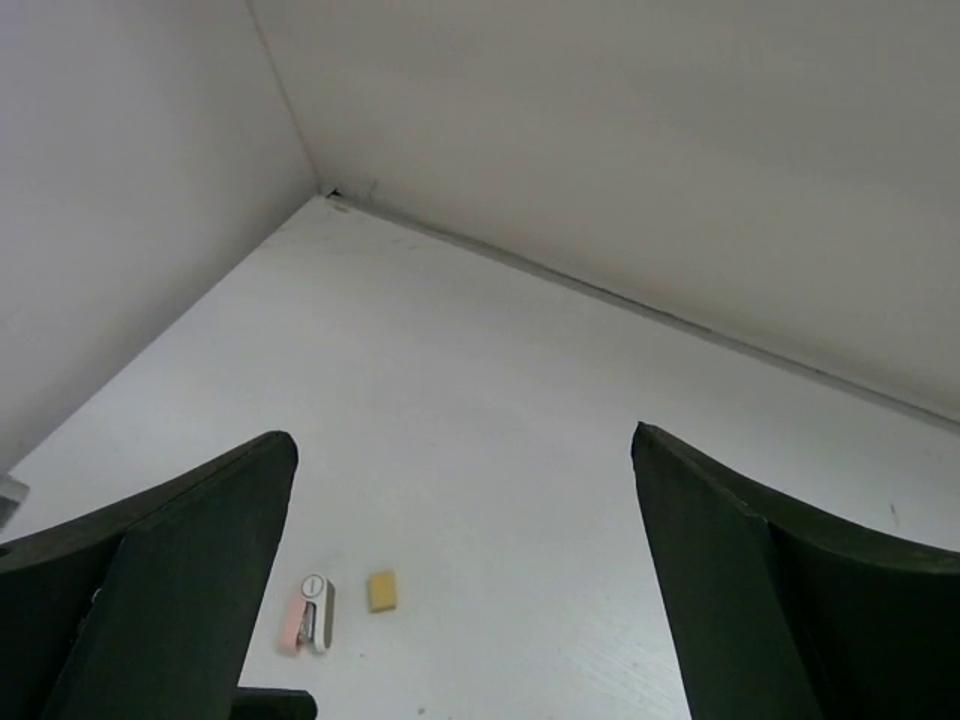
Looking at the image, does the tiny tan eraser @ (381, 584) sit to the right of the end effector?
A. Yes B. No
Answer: B. No
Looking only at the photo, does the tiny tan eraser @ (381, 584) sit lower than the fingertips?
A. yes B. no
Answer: A. yes
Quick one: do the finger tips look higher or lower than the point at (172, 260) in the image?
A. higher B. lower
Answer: B. lower
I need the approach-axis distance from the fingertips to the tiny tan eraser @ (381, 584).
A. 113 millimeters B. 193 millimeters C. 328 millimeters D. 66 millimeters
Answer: A. 113 millimeters
